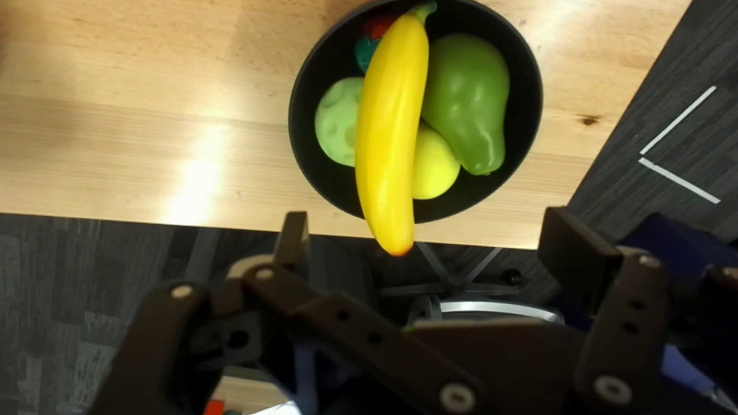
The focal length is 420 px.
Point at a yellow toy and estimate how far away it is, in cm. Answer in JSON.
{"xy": [435, 165], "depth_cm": 29.9}
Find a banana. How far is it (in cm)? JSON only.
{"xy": [389, 138], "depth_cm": 23.7}
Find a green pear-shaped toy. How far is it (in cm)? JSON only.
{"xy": [467, 98], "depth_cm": 26.7}
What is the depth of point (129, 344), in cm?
8.6
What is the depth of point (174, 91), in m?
0.326
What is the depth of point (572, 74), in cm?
32.7
